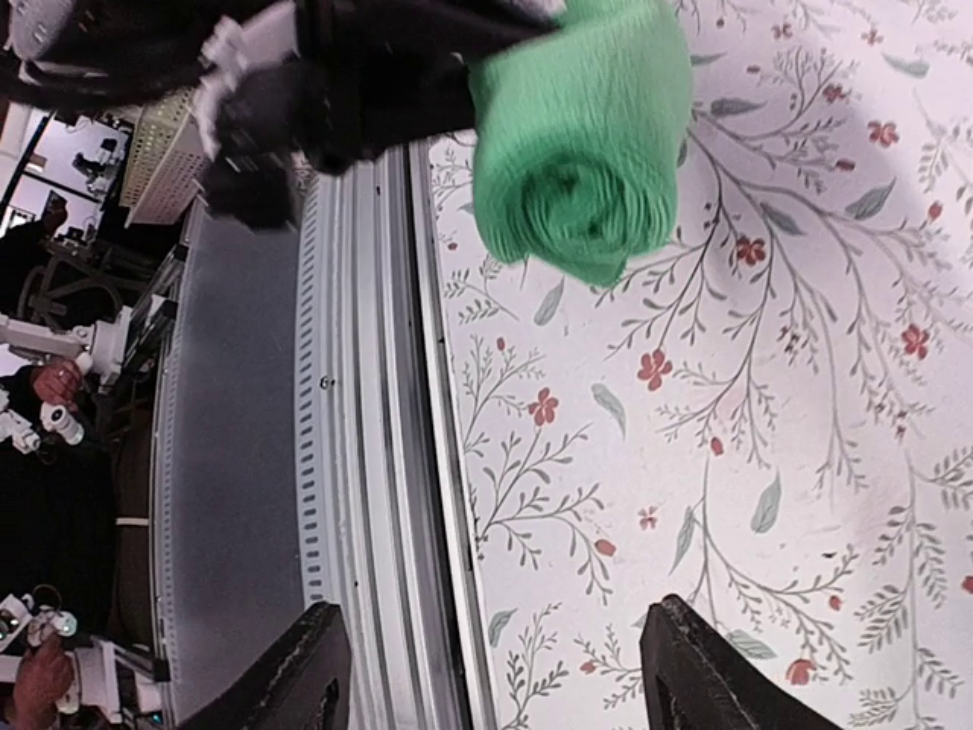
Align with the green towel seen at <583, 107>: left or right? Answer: Hmm, right.
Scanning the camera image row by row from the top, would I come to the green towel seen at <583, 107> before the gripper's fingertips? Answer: Yes.
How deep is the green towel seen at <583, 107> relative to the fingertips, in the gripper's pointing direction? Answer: Approximately 8.7 centimetres.
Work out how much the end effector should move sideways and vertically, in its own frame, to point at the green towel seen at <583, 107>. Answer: Move 2.5 centimetres to the right and 9.5 centimetres up.
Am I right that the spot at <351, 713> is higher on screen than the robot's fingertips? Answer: No.
